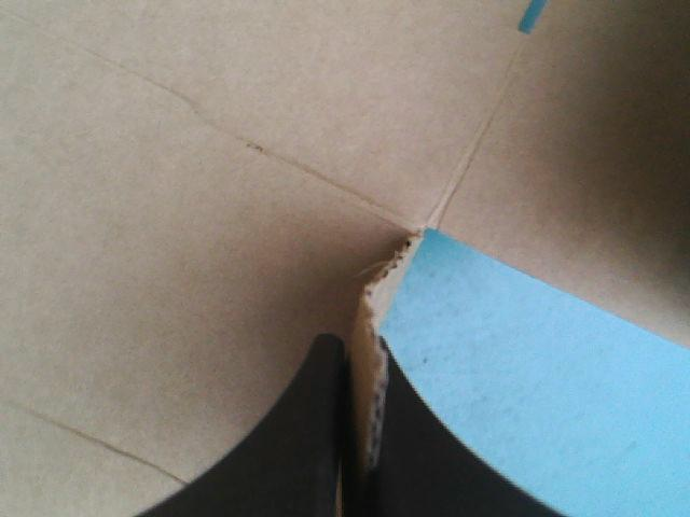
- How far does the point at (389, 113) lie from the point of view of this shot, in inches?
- 8.6 in.
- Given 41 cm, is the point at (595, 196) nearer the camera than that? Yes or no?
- yes
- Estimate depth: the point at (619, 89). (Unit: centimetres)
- Roughly 24.0 cm.
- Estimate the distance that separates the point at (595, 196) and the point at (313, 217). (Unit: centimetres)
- 12.9 cm or so.
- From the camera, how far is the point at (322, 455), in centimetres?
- I'd say 7.4 cm.
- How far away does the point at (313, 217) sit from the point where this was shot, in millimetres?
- 215 mm, roughly.
